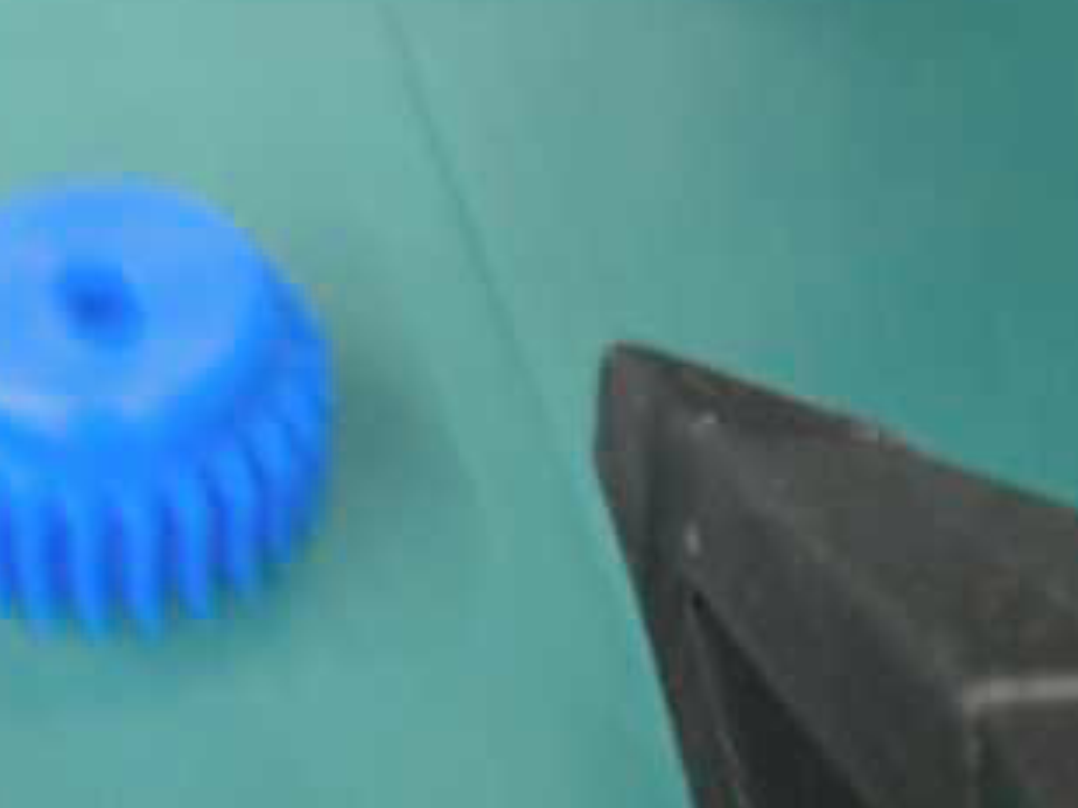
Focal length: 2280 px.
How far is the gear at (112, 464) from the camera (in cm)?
41.4
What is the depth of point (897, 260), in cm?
46.5
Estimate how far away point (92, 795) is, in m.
0.368
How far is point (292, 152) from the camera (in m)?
0.492
